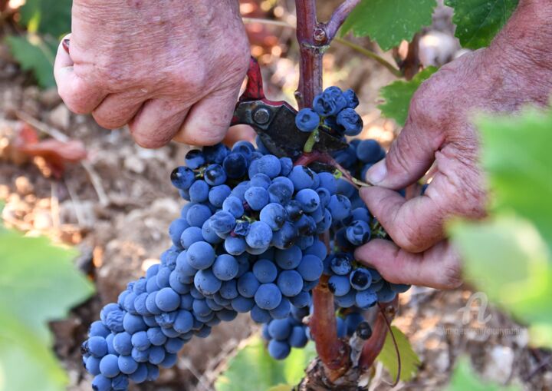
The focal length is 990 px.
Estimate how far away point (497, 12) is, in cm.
63.8
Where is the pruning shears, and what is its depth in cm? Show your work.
Location: (274, 120)
Edge pixels: (65, 39), (339, 150)
Size in the image = √((339 − 65)² + (150 − 39)²) = 296 px
Physical size ≈ 17.9 cm
Distance = focal length × physical size ÷ size in the image = 990 × 17.9 ÷ 296 = 59.9 cm
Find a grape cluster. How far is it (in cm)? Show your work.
Location: (243, 257)
Edge pixels: (87, 368), (379, 156)
Size in the image = √((379 − 87)² + (368 − 156)²) = 361 px
Physical size ≈ 20.8 cm
Distance = focal length × physical size ÷ size in the image = 990 × 20.8 ÷ 361 = 57.0 cm
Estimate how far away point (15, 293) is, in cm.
39.8
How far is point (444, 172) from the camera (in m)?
0.58
